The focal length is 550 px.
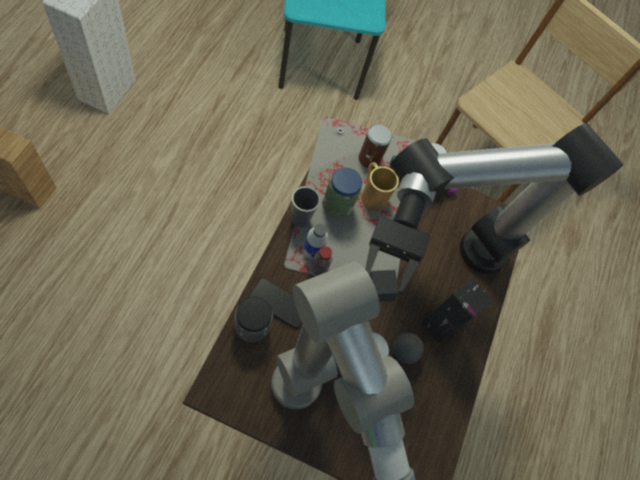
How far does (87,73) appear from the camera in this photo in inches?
90.16

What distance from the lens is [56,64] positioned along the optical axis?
2.578m

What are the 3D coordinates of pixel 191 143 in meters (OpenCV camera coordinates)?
(-0.585, -0.439, 2.512)

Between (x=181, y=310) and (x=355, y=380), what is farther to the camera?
(x=181, y=310)

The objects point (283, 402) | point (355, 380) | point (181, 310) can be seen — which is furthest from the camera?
point (181, 310)

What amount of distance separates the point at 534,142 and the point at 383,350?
1.428 meters

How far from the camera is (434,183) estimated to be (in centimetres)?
111.7

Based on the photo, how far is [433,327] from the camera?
1332 mm

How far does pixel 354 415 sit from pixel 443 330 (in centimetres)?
54.4

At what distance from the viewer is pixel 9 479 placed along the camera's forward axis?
1.853m

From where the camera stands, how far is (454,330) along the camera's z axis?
1256 millimetres

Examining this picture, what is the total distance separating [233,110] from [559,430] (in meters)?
1.992

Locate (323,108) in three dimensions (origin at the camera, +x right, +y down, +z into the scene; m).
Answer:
(0.018, -0.648, 2.713)

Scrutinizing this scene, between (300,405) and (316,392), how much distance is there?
4.5 cm

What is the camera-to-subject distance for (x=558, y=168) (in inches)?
42.79

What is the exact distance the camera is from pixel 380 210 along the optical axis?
1483mm

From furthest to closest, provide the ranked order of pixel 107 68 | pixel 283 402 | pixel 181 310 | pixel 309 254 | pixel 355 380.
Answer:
1. pixel 107 68
2. pixel 181 310
3. pixel 309 254
4. pixel 283 402
5. pixel 355 380

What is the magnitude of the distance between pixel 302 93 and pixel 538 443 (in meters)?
1.889

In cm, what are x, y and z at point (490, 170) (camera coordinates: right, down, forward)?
(34.4, -14.1, 111.1)

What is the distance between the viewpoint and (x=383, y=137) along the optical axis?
1.435 meters

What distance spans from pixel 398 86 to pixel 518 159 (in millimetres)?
1862

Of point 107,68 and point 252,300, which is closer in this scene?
point 252,300
